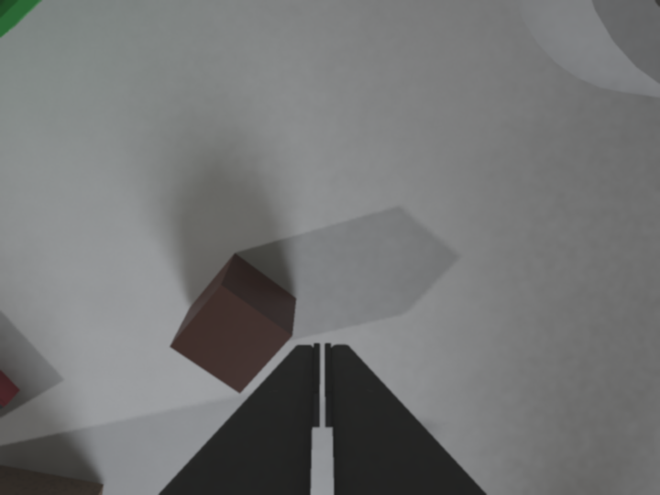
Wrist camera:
> Find the distance between the surface at (258, 376) and the camera. Report lengths in centimetres. Digits only.
21.5
> camera to the surface at (627, 305) longer than camera to the surface at (44, 105)? (Y/N)
Y
> Please tell me the depth of the block located at (236, 324) as seen from the camera. Report lengths in centimetres. Digits only.
17.5
> How do the surface at (563, 411) and the surface at (143, 30) compare, which is closer to the camera?
surface at (143, 30)
